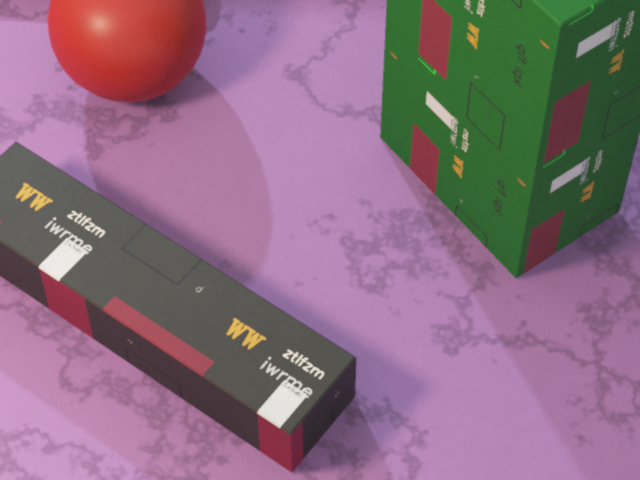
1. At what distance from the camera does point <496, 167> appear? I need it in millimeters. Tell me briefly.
I'd say 715 mm.
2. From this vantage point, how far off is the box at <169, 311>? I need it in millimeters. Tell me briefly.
Roughly 705 mm from the viewpoint.
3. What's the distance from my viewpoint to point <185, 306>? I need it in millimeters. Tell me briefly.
Roughly 706 mm from the viewpoint.
